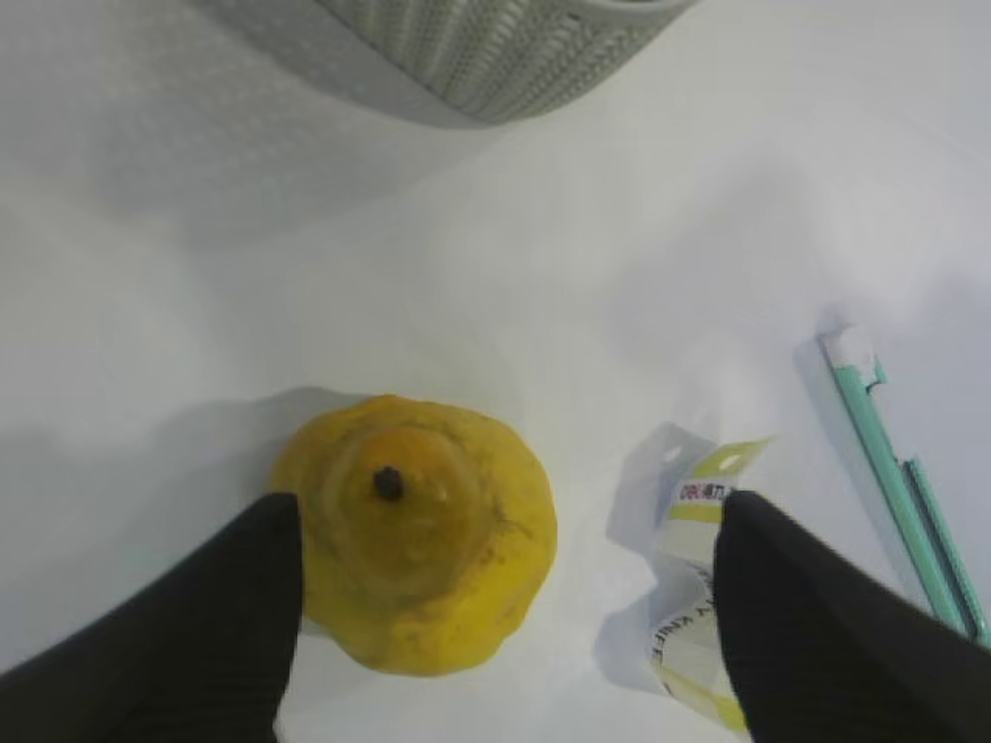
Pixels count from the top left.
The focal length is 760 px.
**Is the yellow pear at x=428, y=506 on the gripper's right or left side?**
left

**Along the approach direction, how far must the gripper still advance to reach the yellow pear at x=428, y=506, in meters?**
0.025 meters

